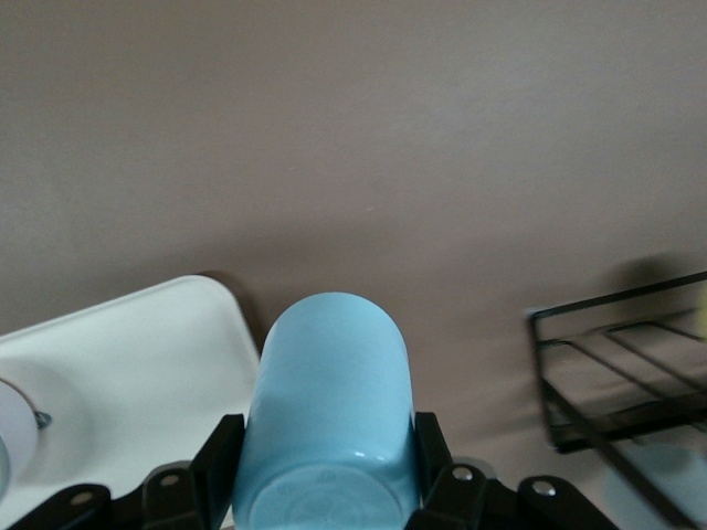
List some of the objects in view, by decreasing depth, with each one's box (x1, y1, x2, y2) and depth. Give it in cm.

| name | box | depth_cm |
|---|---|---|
| black wire rack | [527, 272, 707, 529] | 36.9 |
| white tray | [0, 276, 258, 528] | 35.6 |

